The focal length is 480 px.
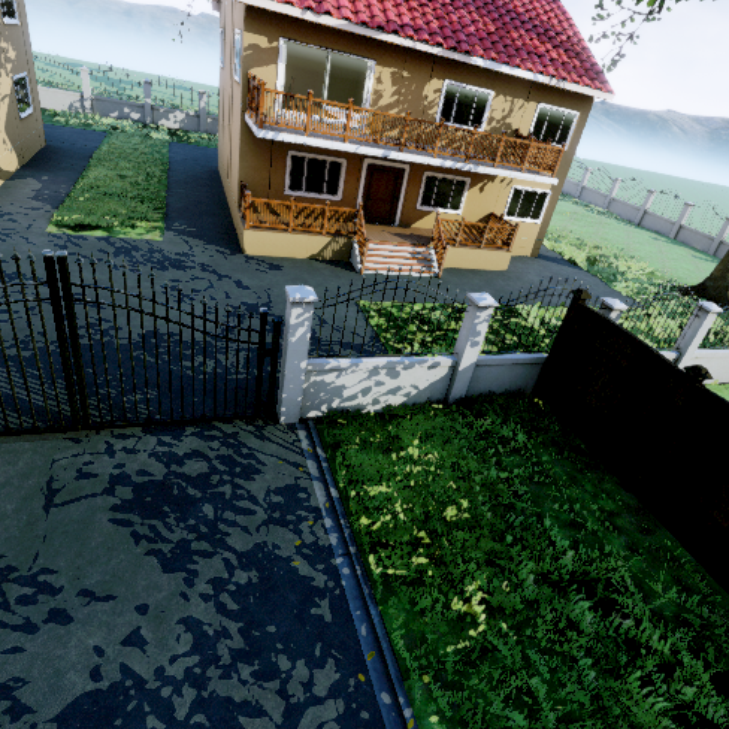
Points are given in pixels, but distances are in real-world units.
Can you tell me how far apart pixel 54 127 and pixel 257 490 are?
2659 centimetres

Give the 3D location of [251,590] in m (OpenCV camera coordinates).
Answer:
(-1.34, 2.74, 5.95)

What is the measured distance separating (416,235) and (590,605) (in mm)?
13905

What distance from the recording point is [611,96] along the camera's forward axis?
1725 cm

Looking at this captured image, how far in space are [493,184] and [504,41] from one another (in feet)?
15.6

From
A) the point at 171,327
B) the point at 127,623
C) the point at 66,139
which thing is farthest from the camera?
the point at 66,139

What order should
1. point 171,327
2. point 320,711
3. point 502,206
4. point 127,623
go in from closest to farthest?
point 320,711, point 127,623, point 171,327, point 502,206

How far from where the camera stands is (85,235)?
14321 mm

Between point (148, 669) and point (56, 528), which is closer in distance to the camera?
point (148, 669)

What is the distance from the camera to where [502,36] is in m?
16.2

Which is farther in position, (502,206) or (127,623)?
(502,206)

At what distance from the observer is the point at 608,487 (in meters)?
8.21

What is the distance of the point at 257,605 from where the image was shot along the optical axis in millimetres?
5808

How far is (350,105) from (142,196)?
9648 millimetres

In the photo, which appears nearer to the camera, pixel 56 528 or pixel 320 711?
pixel 320 711

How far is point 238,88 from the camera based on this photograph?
15334 millimetres

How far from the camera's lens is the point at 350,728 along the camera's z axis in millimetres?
4890

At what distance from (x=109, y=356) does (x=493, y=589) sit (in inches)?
316

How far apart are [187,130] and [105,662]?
32.4m

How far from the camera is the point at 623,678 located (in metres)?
5.64

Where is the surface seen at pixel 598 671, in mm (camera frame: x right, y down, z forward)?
(2800, 3653, 5563)

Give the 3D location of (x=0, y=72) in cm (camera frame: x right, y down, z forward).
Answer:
(-1209, -979, 1676)

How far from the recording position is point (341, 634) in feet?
18.6
